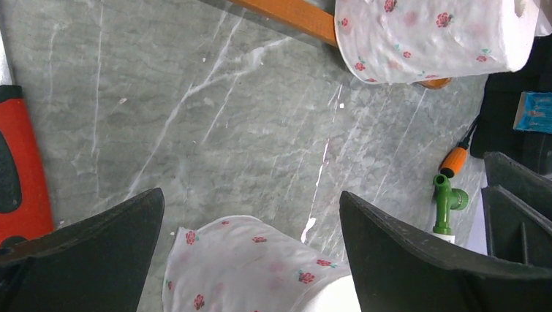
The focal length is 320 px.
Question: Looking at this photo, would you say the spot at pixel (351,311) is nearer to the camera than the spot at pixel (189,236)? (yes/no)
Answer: Yes

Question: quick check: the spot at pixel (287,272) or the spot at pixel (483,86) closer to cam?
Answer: The spot at pixel (287,272)

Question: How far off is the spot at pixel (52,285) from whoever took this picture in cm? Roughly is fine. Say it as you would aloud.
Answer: Seven centimetres

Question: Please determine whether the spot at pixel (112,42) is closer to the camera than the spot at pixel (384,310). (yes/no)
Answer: No

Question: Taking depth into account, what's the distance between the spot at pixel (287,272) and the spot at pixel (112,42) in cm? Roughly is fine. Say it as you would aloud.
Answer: Seventeen centimetres

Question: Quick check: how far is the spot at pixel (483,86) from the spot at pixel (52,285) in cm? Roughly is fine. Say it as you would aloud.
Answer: Seventy-three centimetres

